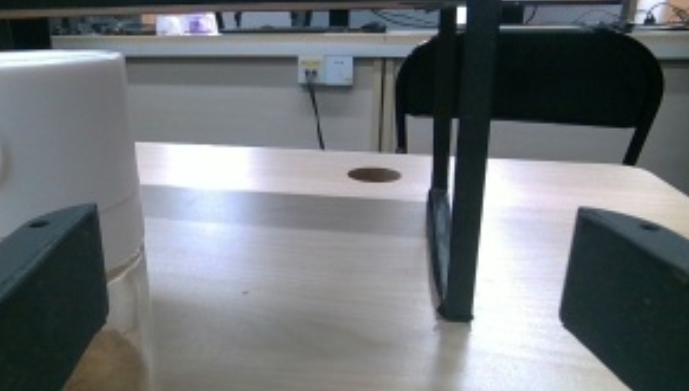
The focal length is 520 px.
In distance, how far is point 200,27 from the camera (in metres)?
1.909

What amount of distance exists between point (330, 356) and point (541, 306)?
0.131 metres

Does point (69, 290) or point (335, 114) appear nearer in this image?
point (69, 290)

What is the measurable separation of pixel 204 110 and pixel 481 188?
5.205ft

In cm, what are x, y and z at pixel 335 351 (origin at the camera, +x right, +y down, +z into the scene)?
(-0.5, 7.8, 25.8)

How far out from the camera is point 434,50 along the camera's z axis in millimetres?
997

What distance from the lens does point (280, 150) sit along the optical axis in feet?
2.162

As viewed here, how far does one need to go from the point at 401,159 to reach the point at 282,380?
0.423 m

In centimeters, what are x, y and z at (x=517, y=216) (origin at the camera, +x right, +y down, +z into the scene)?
(14.3, 1.8, 45.2)

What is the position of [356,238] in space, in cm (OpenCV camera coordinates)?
(0.8, 3.3, 40.1)

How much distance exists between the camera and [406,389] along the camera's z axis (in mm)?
234

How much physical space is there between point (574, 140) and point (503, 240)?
129.7 cm

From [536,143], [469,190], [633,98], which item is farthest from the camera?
[536,143]

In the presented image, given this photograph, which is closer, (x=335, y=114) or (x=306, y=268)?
(x=306, y=268)

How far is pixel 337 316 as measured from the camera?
29.0cm

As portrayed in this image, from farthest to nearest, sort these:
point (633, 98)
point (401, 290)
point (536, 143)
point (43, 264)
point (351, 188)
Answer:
point (536, 143), point (633, 98), point (351, 188), point (401, 290), point (43, 264)

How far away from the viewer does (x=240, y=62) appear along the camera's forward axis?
164.9cm

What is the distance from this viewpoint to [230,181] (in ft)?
1.738

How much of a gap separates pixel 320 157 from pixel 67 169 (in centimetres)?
51.5

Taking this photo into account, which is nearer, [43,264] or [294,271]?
[43,264]

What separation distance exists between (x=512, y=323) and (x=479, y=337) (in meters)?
0.026

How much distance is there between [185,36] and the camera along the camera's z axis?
1637 millimetres

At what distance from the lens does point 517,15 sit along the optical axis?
1.825 metres
